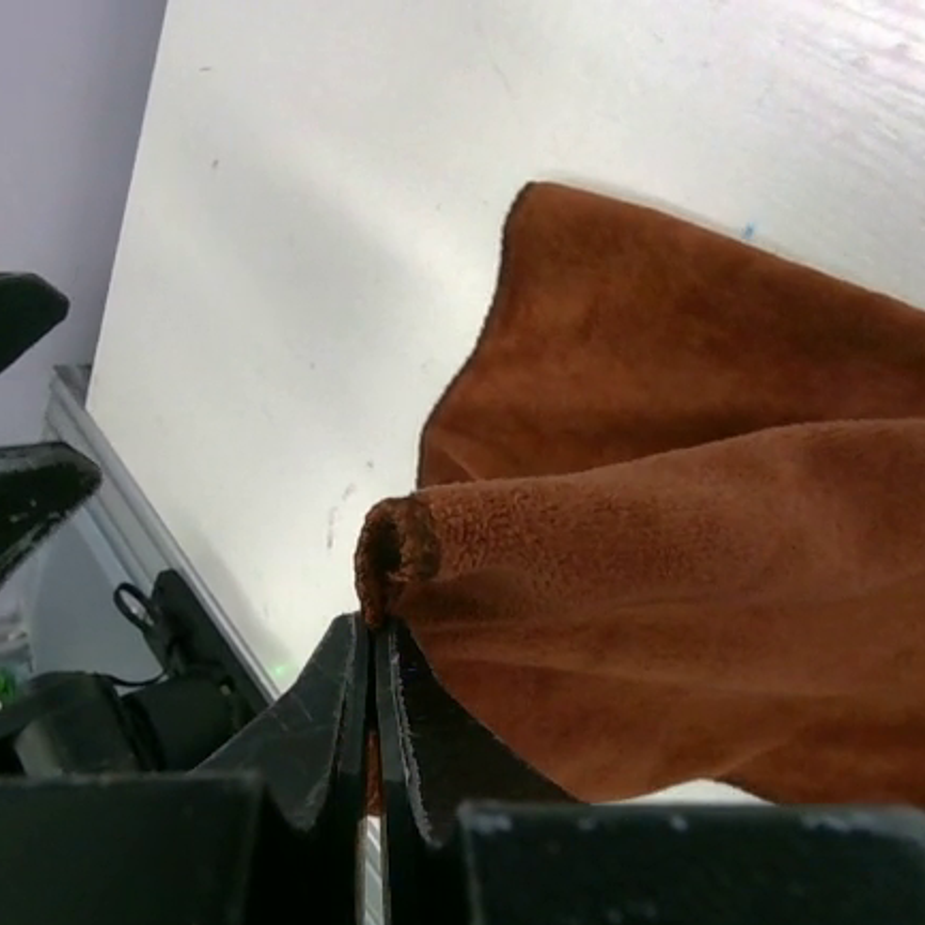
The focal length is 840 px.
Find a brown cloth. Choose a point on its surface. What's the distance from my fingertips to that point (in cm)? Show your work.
Where the fingertips would meet: at (374, 627), depth ~ 14.9 cm
Brown cloth: at (723, 532), depth ~ 15.8 cm
Ahead = object depth - fingertip depth = 15.8 - 14.9 = 0.9 cm
Right of the fingertips ~ 6.6 cm
Down from the fingertips ~ -1.7 cm
Distance = sqrt(ahead**2 + right**2 + down**2) = sqrt(0.9**2 + 6.6**2 + (-1.7)**2) = 6.9 cm
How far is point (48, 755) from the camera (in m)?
0.430
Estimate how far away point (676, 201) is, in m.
0.275
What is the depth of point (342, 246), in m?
0.392
